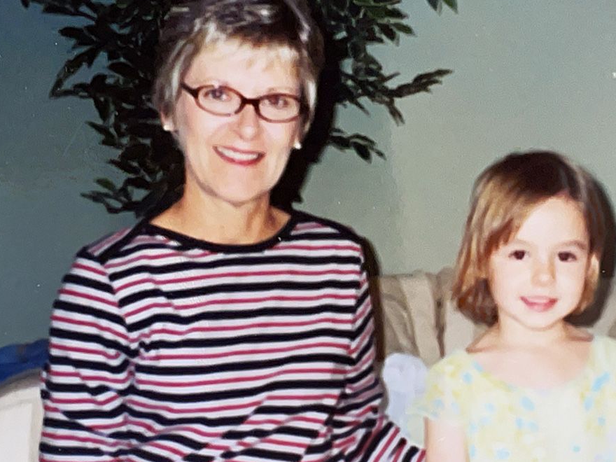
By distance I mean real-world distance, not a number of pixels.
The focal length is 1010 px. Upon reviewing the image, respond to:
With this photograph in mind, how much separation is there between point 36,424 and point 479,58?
137 centimetres

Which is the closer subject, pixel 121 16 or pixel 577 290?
pixel 577 290

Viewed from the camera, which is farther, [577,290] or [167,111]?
[167,111]

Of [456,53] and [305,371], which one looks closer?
[305,371]

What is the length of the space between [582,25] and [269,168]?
1401mm

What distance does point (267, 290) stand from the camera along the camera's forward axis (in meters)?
1.13

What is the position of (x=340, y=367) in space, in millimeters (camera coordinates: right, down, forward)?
(37, 156, 1155)

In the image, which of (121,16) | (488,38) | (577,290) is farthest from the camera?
(488,38)

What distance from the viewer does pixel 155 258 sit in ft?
3.60

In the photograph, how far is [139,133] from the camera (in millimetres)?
2100

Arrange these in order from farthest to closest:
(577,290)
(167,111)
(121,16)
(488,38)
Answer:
(488,38), (121,16), (167,111), (577,290)

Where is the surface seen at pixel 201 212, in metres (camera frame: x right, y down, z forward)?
(-0.12, -0.02, 1.16)

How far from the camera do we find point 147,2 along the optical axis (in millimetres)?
1974

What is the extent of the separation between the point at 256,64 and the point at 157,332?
1.02 ft

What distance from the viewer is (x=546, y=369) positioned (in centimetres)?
98

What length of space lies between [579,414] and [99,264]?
51 centimetres

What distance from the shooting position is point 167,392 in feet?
3.48

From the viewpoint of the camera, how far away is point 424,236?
2517mm

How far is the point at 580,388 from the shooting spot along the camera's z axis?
964 mm

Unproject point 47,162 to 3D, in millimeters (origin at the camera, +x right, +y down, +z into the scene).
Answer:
(-604, -158, 2485)

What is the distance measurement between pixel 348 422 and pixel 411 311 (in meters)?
0.78

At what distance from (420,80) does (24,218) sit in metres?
0.97

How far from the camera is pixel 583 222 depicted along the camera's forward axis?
0.99m
